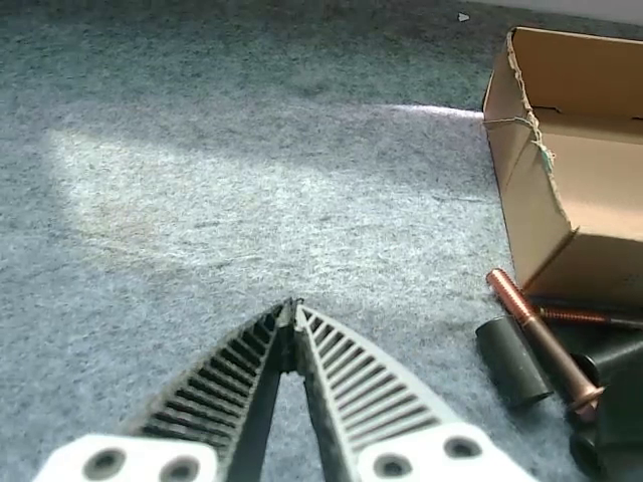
Need to know the nearer one: the spot at (244,53) or the spot at (294,368). Tell me briefly. The spot at (294,368).
Which of the spot at (269,88) and the spot at (210,223) is at the front, depth-wise? Answer in a sentence. The spot at (210,223) is closest.
Is the spot at (166,443) nearer to the point the photo was taken from than the spot at (607,393)? Yes
Guess how far the spot at (99,425) is from the lens. Tell me briefly. Looks like 17.3 cm.
